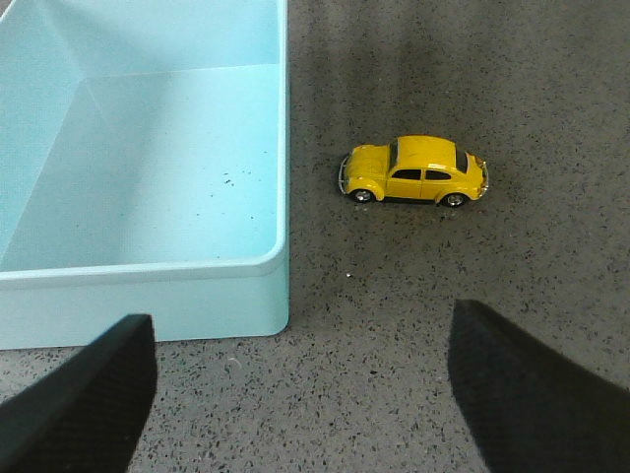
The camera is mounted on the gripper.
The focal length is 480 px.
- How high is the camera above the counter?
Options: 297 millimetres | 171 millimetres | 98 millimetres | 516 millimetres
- 297 millimetres
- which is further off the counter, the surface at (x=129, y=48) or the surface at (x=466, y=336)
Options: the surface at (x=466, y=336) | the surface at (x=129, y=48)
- the surface at (x=466, y=336)
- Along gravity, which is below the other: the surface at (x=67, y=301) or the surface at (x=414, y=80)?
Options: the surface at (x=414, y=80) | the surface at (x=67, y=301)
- the surface at (x=414, y=80)
